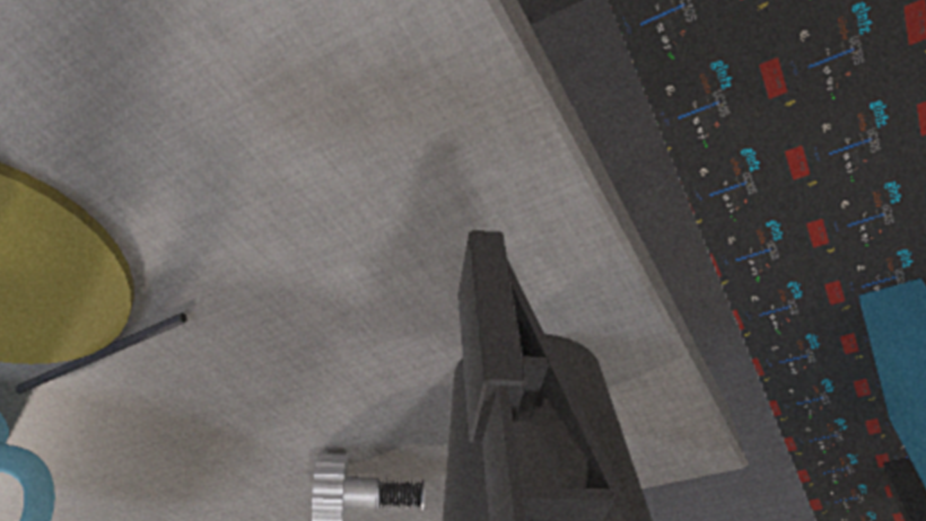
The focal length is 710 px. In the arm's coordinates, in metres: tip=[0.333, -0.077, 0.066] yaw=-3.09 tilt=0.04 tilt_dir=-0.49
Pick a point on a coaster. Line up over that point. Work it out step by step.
Coaster: pixel (2, 238)
Spot straight below the gripper: (252, 117)
Offset right in the picture ≈ -0.074 m
Offset up in the picture ≈ -0.044 m
Picture right, in the arm's axes = (cos(yaw), sin(yaw)) = (cos(-3.09), sin(-3.09)) = (-0.999, -0.052)
Picture up, in the arm's axes = (-sin(yaw), cos(yaw)) = (0.052, -0.999)
Move = offset right · picture right + offset up · picture up = -0.074 · (-0.999, -0.052) + (-0.044) · (0.052, -0.999) = (0.072, 0.048) m
Goal = tip + move = (0.333, -0.077) + (0.072, 0.048) = (0.405, -0.029) m
Length of the move = √(0.072² + 0.048²) = 0.087 m
Lined up before moving (within 0.02 m)? 0.087 ≥ 0.02, so no
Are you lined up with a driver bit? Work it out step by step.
Driver bit: pixel (103, 353)
Spot straight below the gripper: (252, 117)
Offset right in the picture ≈ -0.059 m
Offset up in the picture ≈ -0.101 m
Picture right, in the arm's axes = (cos(yaw), sin(yaw)) = (cos(-3.09), sin(-3.09)) = (-0.999, -0.052)
Picture up, in the arm's axes = (-sin(yaw), cos(yaw)) = (0.052, -0.999)
Move = offset right · picture right + offset up · picture up = -0.059 · (-0.999, -0.052) + (-0.101) · (0.052, -0.999) = (0.054, 0.104) m
Goal = tip + move = (0.333, -0.077) + (0.054, 0.104) = (0.387, 0.027) m
Length of the move = √(0.054² + 0.104²) = 0.117 m
Lined up (within 0.02 m)? 0.117 ≥ 0.02, so no
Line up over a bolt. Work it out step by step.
Bolt: pixel (354, 493)
Spot straight below the gripper: (252, 117)
Offset right in the picture ≈ 0.028 m
Offset up in the picture ≈ -0.166 m
Picture right, in the arm's axes = (cos(yaw), sin(yaw)) = (cos(-3.09), sin(-3.09)) = (-0.999, -0.052)
Picture up, in the arm's axes = (-sin(yaw), cos(yaw)) = (0.052, -0.999)
Move = offset right · picture right + offset up · picture up = 0.028 · (-0.999, -0.052) + (-0.166) · (0.052, -0.999) = (-0.037, 0.164) m
Goal = tip + move = (0.333, -0.077) + (-0.037, 0.164) = (0.296, 0.087) m
Length of the move = √((-0.037)² + 0.164²) = 0.168 m
Lined up before moving (within 0.02 m)? 0.168 ≥ 0.02, so no
